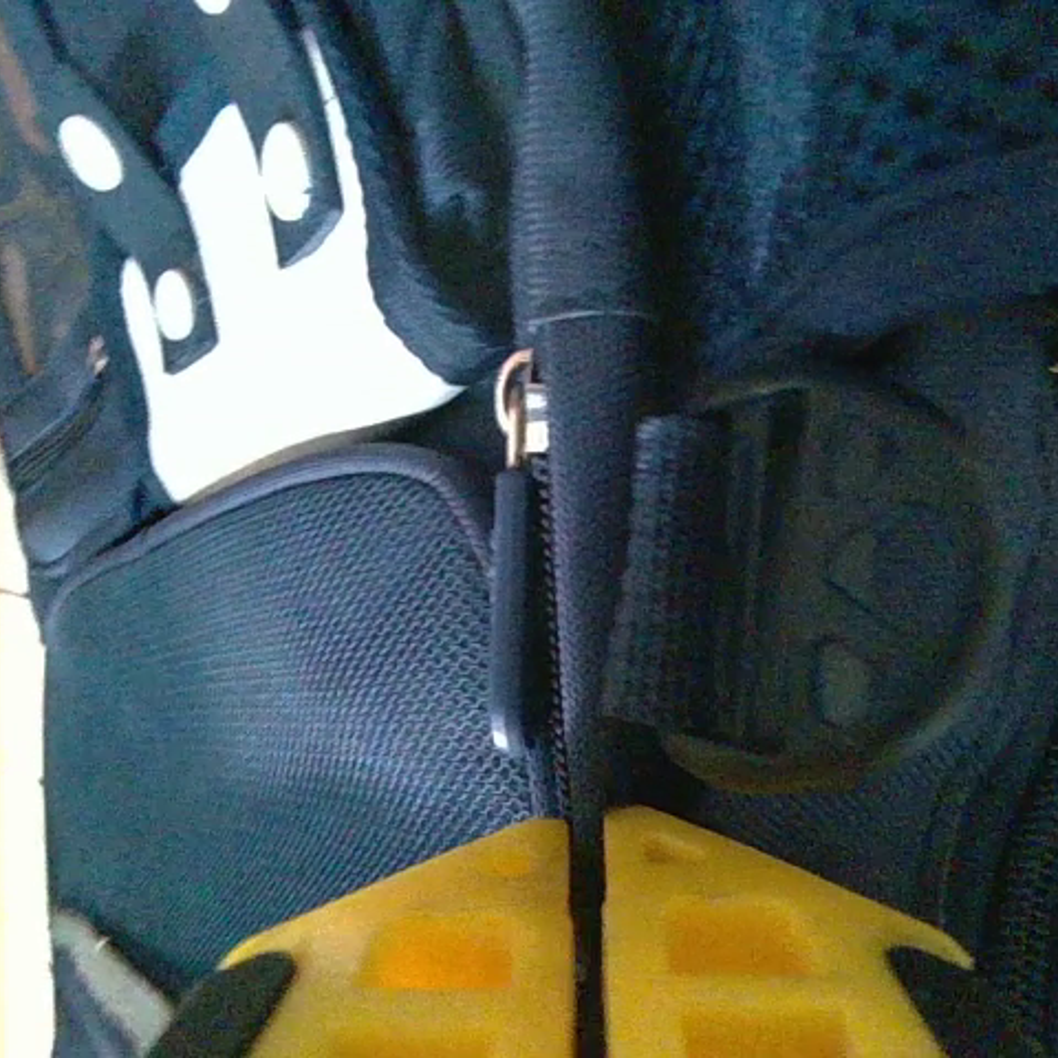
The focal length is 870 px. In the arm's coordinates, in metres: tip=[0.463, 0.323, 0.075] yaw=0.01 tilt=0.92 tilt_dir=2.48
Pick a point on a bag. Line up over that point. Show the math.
Bag: pixel (796, 247)
Where the gripper would land: (615, 849)
Gap right in the picture ≈ 0.026 m
Gap up in the picture ≈ 0.061 m
Picture right, in the arm's axes = (cos(yaw), sin(yaw)) = (cos(0.01), sin(0.01)) = (1.000, 0.010)
Picture up, in the arm's axes = (-sin(yaw), cos(yaw)) = (-0.010, 1.000)
Move = gap right × picture right + gap up × picture up = 0.026 × (1.000, 0.010) + 0.061 × (-0.010, 1.000) = (0.025, 0.061) m
Target = tip + move = (0.463, 0.323) + (0.025, 0.061) = (0.488, 0.384) m
Distance to move = √(0.025² + 0.061²) = 0.066 m
Lined up to begin with (within 0.02 m)? 0.066 ≥ 0.02, so no
